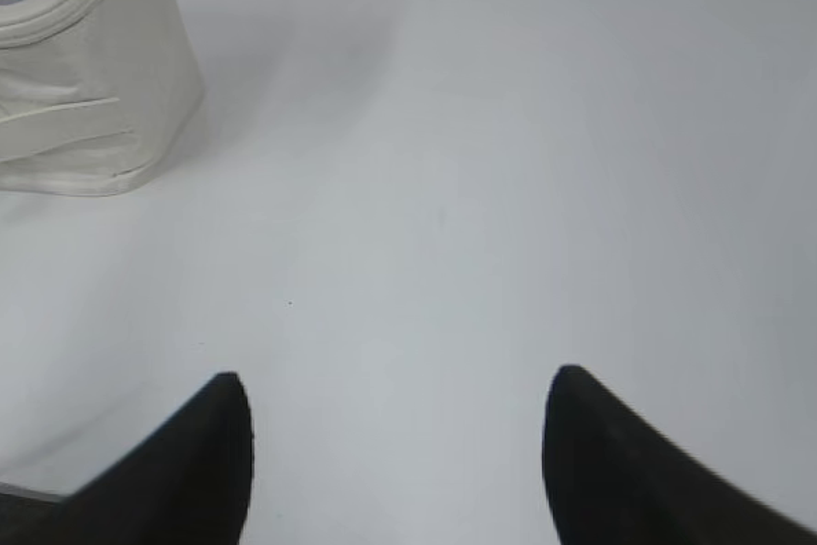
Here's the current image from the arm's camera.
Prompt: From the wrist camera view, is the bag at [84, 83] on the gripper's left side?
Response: yes

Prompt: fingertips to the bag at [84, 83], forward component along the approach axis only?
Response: 27.6 centimetres from the fingertips.

